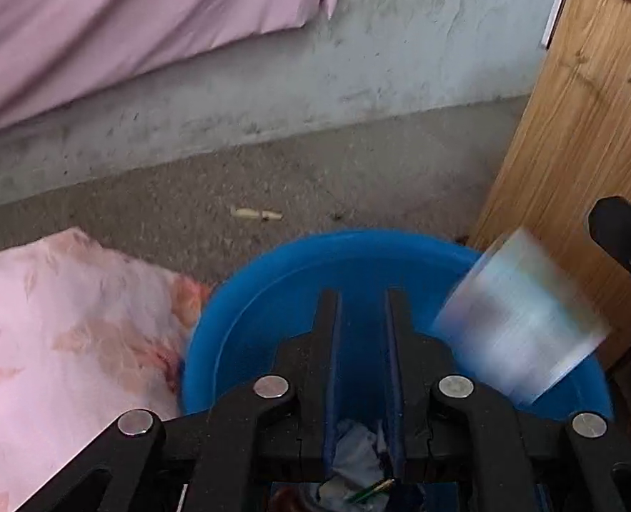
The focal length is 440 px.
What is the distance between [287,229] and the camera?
1027 mm

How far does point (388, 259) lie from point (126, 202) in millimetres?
839

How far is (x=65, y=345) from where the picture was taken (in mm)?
187

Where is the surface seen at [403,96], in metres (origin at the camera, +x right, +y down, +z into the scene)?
(0.320, -0.582, 1.513)

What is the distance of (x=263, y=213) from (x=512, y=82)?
157.4cm

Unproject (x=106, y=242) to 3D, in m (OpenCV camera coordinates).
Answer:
(-0.463, -0.016, 0.894)

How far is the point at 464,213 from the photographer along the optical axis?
3.920 ft

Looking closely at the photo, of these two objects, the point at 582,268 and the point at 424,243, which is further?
the point at 582,268

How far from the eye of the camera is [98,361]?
0.190 m

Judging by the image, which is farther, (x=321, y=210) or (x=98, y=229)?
(x=321, y=210)

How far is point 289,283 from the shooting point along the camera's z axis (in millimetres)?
315

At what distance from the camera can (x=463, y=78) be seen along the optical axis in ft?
5.434

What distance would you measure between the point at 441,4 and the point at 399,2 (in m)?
0.212

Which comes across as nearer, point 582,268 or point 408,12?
point 582,268

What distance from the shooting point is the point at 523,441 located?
2.61 inches

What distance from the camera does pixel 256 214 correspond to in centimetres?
104.6

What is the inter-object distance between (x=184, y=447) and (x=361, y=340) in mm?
336

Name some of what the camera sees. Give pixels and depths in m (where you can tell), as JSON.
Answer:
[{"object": "blue plastic basin", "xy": [276, 280], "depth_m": 0.304}, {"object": "small pale scrap", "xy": [256, 214], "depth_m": 1.046}, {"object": "pale wrapper", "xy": [519, 323]}]
